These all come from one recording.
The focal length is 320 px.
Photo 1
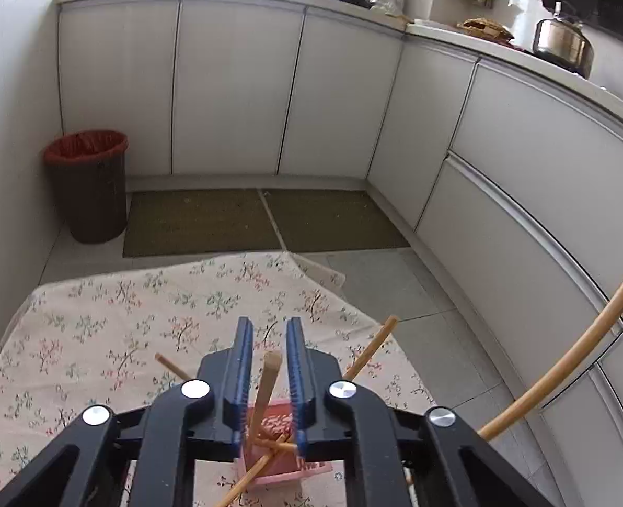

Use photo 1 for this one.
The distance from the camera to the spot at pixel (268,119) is 106 centimetres.
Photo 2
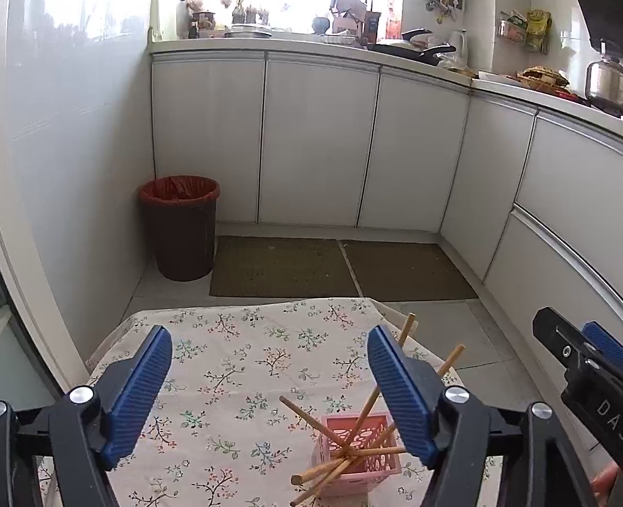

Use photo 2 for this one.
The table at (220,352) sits 48 centimetres from the camera.
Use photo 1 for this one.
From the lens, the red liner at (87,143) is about 80 centimetres away.
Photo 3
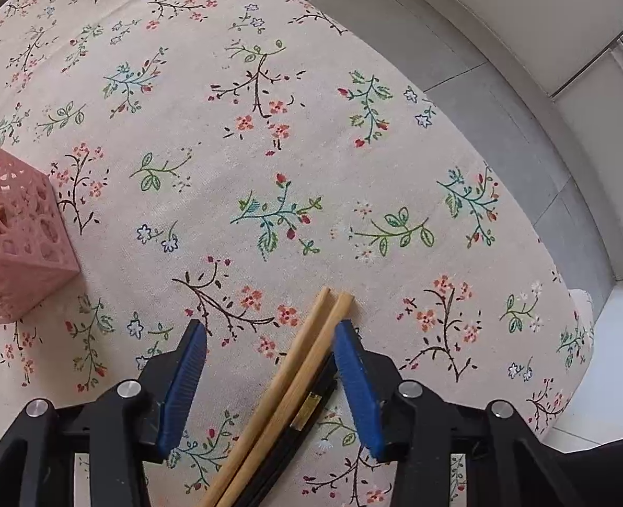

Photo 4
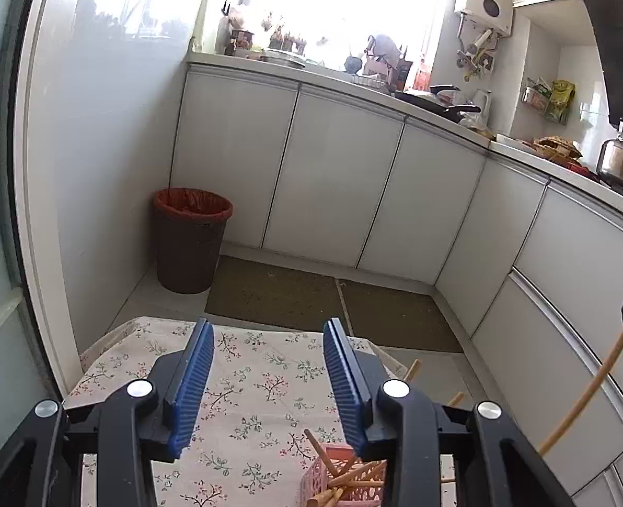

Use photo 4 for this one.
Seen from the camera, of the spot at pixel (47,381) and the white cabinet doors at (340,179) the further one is the white cabinet doors at (340,179).
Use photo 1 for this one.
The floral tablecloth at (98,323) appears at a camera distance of 37 centimetres.
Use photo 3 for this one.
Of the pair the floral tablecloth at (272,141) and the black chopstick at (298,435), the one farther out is the floral tablecloth.
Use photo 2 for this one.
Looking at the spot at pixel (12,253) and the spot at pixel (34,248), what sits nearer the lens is the spot at pixel (12,253).
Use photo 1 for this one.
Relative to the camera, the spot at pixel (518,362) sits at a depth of 70 centimetres.
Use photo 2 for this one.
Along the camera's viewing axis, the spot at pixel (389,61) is 98 centimetres out.
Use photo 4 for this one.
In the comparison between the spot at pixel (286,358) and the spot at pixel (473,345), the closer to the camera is the spot at pixel (286,358).
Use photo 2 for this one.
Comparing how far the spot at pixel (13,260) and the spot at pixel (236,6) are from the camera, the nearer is the spot at pixel (13,260).
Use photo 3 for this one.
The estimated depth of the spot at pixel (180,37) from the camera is 17 centimetres.
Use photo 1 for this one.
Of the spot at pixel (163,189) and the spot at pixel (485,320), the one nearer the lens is the spot at pixel (485,320).
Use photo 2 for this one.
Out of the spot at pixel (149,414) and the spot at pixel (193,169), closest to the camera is the spot at pixel (149,414).
